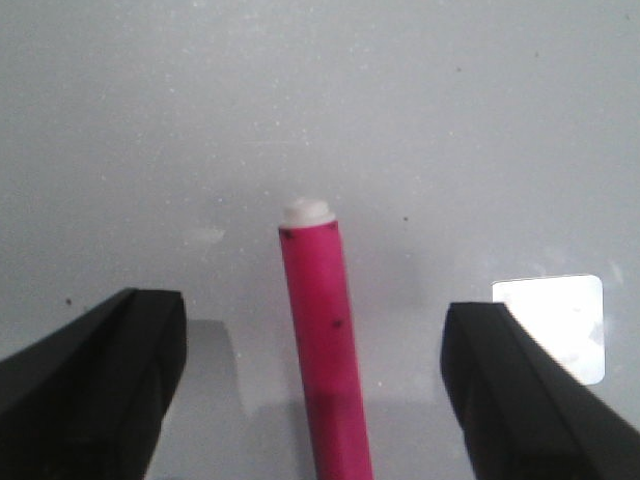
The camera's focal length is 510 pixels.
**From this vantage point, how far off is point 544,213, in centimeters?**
About 14.1 cm.

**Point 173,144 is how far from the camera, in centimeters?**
About 13.8 cm.

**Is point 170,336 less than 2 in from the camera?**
No.

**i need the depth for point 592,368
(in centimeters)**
About 14.7 cm.

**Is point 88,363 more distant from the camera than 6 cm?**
Yes.

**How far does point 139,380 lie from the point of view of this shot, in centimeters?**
About 8.2 cm.

